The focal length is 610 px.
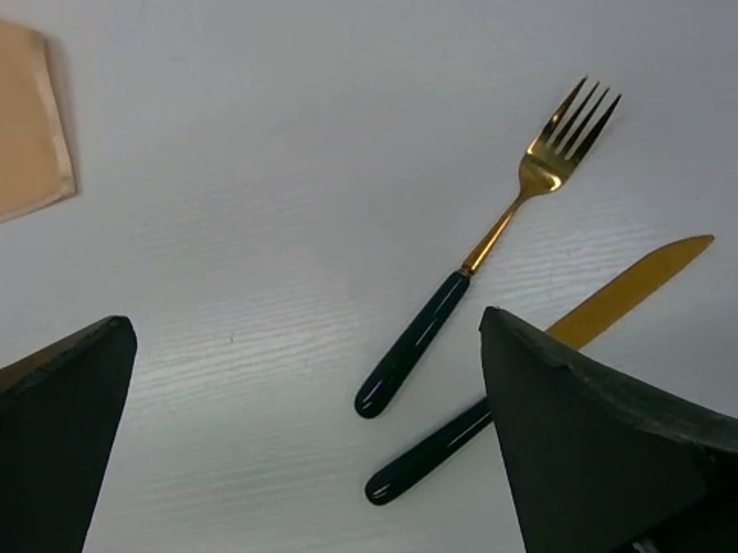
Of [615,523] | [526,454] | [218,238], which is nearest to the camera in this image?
[615,523]

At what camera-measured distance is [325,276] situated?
311mm

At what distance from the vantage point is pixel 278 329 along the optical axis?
1.020 ft

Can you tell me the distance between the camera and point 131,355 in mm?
147

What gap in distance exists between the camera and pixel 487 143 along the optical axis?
30.7cm

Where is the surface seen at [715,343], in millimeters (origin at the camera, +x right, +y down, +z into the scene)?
(154, 30, 279)

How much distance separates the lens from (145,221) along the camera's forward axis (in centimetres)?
33.0

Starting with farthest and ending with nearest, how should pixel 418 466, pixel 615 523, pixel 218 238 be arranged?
pixel 218 238 → pixel 418 466 → pixel 615 523

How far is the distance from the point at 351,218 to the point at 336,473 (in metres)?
0.127

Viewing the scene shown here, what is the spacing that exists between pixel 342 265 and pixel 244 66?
0.426 feet

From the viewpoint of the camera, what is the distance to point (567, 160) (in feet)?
0.981

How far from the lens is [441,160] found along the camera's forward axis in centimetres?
31.0

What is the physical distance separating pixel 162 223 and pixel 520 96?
20.3 centimetres

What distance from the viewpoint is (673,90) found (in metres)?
0.296

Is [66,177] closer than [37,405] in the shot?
No

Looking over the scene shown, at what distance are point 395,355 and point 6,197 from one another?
251 millimetres

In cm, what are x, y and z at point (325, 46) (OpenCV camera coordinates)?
(-2.4, -12.8, 32.8)

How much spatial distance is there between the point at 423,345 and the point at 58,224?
22.1cm

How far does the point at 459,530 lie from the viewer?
0.936ft

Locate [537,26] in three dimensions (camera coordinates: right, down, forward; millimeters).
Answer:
(87, -129, 311)

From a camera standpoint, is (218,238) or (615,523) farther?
(218,238)

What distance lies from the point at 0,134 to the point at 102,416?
1.002ft

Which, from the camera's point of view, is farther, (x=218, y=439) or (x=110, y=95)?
(x=110, y=95)
